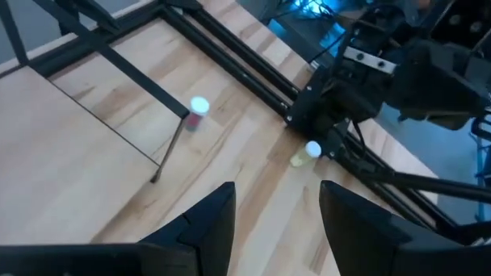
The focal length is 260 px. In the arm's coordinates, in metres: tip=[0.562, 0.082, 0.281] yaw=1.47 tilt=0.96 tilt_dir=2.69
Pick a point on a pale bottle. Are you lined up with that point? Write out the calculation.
Pale bottle: at (310, 152)
Spot straight below the gripper: (165, 263)
Gap right in the picture ≈ 0.190 m
Gap up in the picture ≈ 0.170 m
Picture right, in the arm's axes = (cos(yaw), sin(yaw)) = (cos(1.47), sin(1.47)) = (0.101, 0.995)
Picture up, in the arm's axes = (-sin(yaw), cos(yaw)) = (-0.995, 0.101)
Move = gap right × picture right + gap up × picture up = 0.190 × (0.101, 0.995) + 0.170 × (-0.995, 0.101) = (-0.150, 0.206) m
New position = tip + move = (0.562, 0.082) + (-0.150, 0.206) = (0.412, 0.288) m
Length of the move = √((-0.150)² + 0.206²) = 0.255 m
Lined up (within 0.02 m)? 0.255 ≥ 0.02, so no
